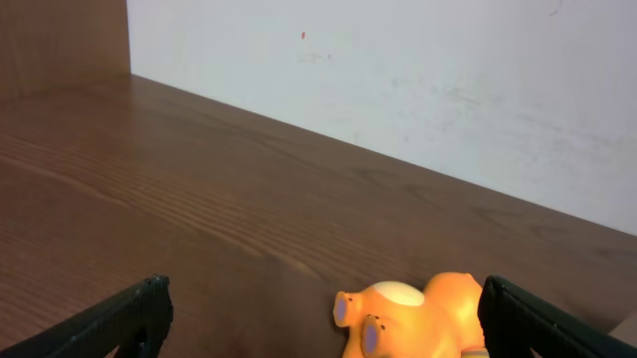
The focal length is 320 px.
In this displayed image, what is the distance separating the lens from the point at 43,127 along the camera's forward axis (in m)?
0.44

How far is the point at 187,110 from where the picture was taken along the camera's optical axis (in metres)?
0.60

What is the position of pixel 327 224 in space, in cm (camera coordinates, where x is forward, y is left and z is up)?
(40.0, -0.9, -5.5)

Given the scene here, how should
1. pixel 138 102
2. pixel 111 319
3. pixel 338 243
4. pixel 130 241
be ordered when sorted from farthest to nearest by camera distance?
pixel 138 102 → pixel 338 243 → pixel 130 241 → pixel 111 319

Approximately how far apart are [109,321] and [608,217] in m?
0.74

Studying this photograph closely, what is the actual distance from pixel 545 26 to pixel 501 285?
0.53 metres

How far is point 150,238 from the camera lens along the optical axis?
1.041ft

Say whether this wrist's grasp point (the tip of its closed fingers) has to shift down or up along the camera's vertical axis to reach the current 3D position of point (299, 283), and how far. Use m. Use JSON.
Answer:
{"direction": "down", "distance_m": 0.066}

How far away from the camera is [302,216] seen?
402mm

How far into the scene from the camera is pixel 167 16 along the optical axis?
606 millimetres

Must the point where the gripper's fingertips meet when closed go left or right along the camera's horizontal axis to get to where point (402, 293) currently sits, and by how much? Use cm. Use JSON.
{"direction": "right", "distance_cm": 6.1}

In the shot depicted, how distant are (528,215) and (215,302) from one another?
51.3 cm

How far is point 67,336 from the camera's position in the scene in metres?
0.06

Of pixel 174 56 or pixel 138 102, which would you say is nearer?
pixel 138 102

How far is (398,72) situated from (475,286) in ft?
1.27

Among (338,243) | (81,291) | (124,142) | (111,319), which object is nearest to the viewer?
(111,319)

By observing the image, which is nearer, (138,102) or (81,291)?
(81,291)

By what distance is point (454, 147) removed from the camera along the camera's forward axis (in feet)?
1.89

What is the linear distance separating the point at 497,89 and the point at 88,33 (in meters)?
0.71

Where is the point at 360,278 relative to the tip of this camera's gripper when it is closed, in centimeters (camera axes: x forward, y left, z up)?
(23.8, -4.2, -6.9)

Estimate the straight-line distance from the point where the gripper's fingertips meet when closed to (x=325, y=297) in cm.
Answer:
22.3

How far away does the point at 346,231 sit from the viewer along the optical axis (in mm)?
396

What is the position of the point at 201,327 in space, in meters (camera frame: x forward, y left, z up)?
(0.251, 0.093, -0.116)

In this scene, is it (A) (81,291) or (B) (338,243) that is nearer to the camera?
(A) (81,291)

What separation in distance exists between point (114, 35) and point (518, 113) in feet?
2.47

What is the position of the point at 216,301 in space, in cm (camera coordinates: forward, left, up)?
(27.4, 8.9, -10.4)

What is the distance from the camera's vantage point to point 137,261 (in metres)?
0.29
